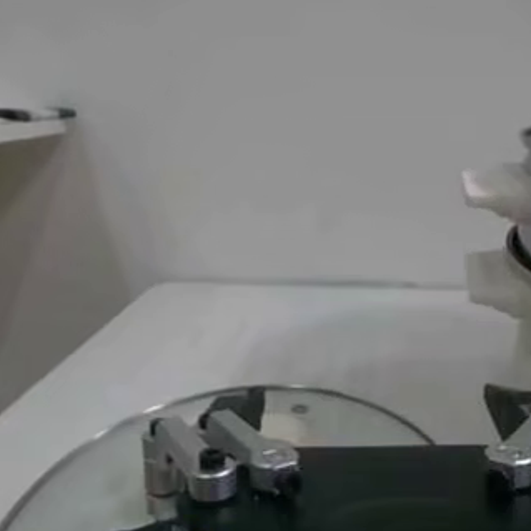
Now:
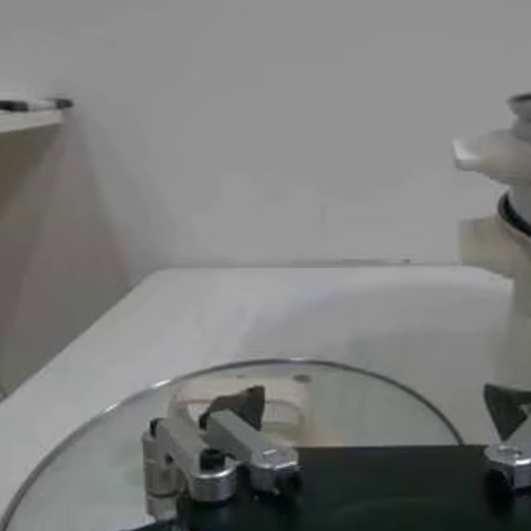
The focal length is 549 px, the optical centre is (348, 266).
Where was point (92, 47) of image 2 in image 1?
[97, 59]
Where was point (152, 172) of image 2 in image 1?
[153, 186]
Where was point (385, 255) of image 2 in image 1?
[387, 277]
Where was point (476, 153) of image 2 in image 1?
[487, 190]
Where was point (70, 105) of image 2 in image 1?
[73, 115]
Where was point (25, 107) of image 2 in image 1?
[28, 116]
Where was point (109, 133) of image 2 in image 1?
[111, 146]
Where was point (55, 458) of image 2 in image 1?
[42, 486]
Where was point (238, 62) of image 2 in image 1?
[245, 78]
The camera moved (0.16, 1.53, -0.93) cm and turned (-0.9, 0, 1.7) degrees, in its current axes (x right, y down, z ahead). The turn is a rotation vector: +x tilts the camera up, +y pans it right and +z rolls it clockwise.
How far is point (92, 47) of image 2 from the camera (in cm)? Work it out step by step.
In image 1: (97, 59)
Lens distortion: small
Corrected for the turn = (97, 59) rotated by (0.9, 0, -1.7) degrees = (89, 57)
Shift in y = 57 - 47 = 10 px
Pixels from centre = 57 - 266 = -209 px
Depth = (focal length × move down - pixels from centre × move ahead) / shift = (549 × 1.53 - (-209) × (-0.93)) / 10 = (839.97 - 194.37) / 10 = 645.6 / 10 = 64.6 cm
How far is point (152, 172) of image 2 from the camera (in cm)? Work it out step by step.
In image 1: (153, 186)
Lens distortion: small
Corrected for the turn = (153, 186) rotated by (0.9, 0, -1.7) degrees = (150, 183)
Shift in y = 183 - 172 = 11 px
Pixels from centre = 183 - 266 = -83 px
Depth = (focal length × move down - pixels from centre × move ahead) / shift = (549 × 1.53 - (-83) × (-0.93)) / 11 = (839.97 - 77.19) / 11 = 762.78 / 11 = 69.3 cm
